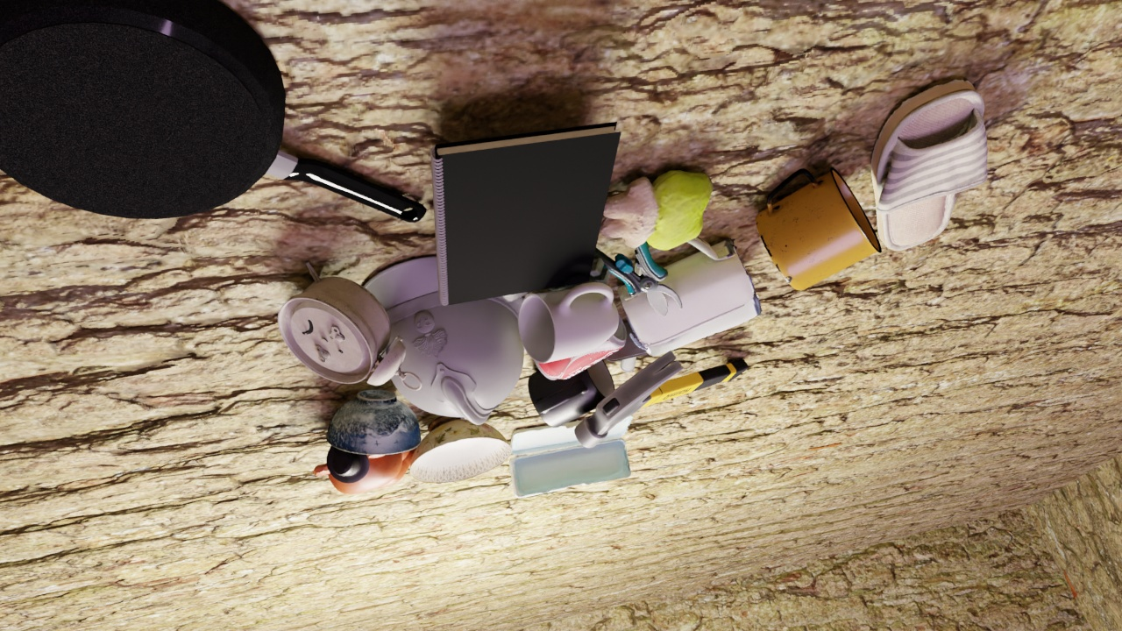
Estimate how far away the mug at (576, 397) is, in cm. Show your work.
Endpoints: (530, 397), (614, 387)
True size ~ 10.9 cm
Apparent size = sqrt((614 - 530)**2 + (397 - 387)**2) = 85 px
Focal length ~ 800 px
Distance from the camera = focal length * true size / apparent size = 800 * 10.9 / 85 = 102.6 cm
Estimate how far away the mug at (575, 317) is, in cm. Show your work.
Endpoints: (519, 333), (617, 312)
True size ~ 10.3 cm
Apparent size = sqrt((617 - 519)**2 + (333 - 312)**2) = 100 px
Distance from the camera = focal length * true size / apparent size = 800 * 10.3 / 100 = 82.4 cm
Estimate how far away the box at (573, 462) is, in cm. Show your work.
Endpoints: (509, 464), (626, 451)
True size ~ 18.6 cm
Apparent size = sqrt((626 - 509)**2 + (464 - 451)**2) = 118 px
Distance from the camera = focal length * true size / apparent size = 800 * 18.6 / 118 = 126.1 cm
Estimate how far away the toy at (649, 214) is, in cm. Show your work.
Endpoints: (604, 208), (706, 208)
True size ~ 10.0 cm
Apparent size = 706 - 604 = 102 px
Distance from the camera = focal length * true size / apparent size = 800 * 10.0 / 102 = 78.4 cm
